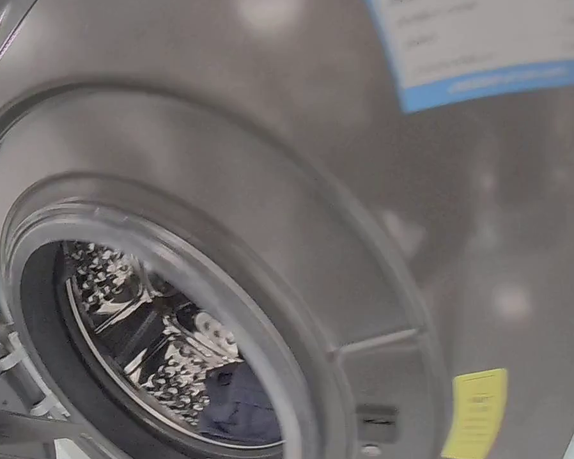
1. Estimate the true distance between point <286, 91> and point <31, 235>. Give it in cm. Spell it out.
Twenty centimetres
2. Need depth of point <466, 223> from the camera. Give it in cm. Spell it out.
Eleven centimetres
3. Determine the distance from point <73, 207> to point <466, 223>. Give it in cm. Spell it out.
Nineteen centimetres
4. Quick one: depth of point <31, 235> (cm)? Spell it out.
Nineteen centimetres
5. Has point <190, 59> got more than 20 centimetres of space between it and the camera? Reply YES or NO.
NO
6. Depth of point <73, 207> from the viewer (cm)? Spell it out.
Seventeen centimetres
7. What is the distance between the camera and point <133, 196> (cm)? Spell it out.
Sixteen centimetres
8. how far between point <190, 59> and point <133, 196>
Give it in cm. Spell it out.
Seven centimetres
